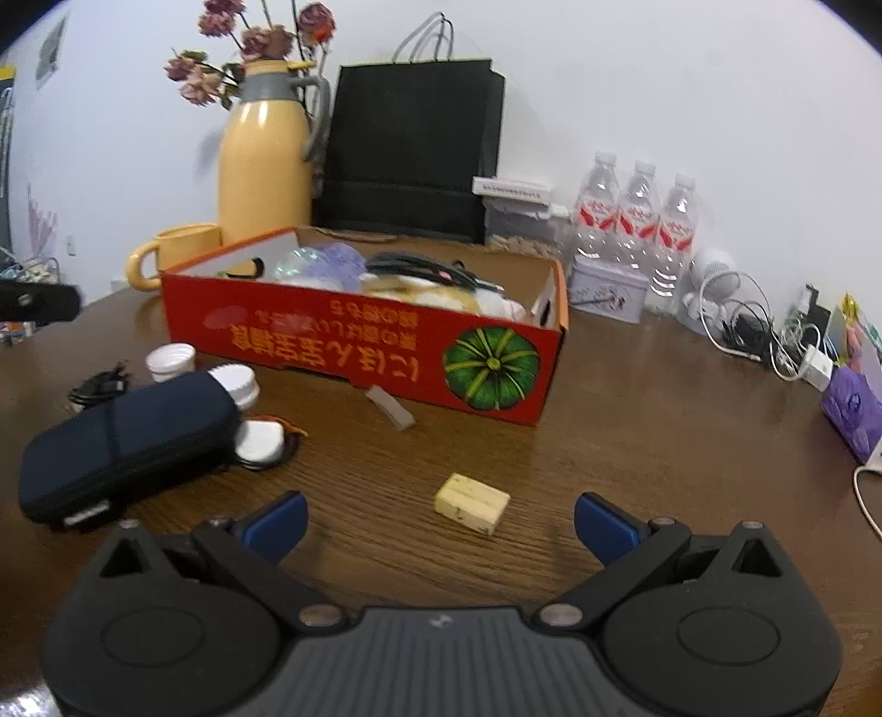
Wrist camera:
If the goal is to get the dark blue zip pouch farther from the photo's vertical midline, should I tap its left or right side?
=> right
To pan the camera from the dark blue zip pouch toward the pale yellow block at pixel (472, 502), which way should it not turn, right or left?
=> left
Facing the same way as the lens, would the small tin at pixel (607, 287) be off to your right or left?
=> right
